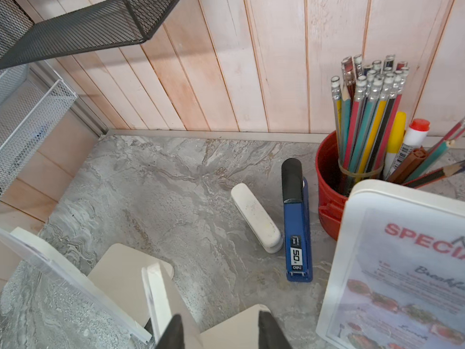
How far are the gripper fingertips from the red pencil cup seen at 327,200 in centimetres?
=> 21.4
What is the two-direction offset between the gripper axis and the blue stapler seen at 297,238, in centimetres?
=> 9.1 right and 10.0 down
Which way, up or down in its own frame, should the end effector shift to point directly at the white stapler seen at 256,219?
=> down
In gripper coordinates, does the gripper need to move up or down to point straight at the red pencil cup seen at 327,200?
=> down
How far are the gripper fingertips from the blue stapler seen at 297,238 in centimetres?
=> 23.0
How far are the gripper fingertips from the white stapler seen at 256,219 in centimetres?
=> 25.1
